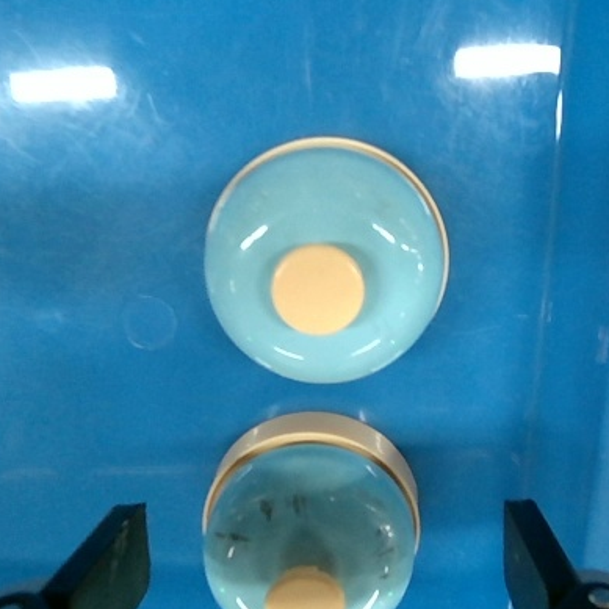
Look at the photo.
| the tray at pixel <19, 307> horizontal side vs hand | left |
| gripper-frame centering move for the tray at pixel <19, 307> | 3.5 in to the left, 2.1 in up |
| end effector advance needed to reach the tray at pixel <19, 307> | 0.7 in |
